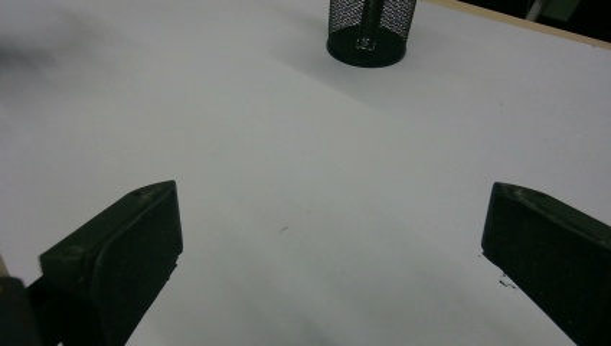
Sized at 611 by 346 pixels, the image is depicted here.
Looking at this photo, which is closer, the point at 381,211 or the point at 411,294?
the point at 411,294

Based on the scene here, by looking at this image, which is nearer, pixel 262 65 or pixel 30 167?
pixel 30 167

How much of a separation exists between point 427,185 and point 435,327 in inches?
3.53

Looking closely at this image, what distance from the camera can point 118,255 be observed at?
0.061 meters

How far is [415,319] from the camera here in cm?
15.1

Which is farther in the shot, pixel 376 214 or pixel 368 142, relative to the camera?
pixel 368 142

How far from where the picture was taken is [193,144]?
0.232m

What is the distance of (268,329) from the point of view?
14.8cm

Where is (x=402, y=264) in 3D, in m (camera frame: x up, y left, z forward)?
(-0.050, -0.053, 0.170)

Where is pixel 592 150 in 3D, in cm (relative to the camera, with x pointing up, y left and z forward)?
(1.6, -21.1, 22.8)

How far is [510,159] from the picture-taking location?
0.731 ft

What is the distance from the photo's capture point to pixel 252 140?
0.235 meters

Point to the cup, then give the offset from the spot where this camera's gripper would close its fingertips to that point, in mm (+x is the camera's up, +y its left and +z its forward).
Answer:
(373, 29), offset (133, -53, 165)

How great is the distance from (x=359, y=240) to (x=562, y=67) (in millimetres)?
290

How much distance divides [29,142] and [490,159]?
0.339 meters

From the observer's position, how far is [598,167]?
0.217 metres

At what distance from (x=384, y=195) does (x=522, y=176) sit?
9.9 cm

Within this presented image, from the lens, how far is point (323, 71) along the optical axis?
30.0cm
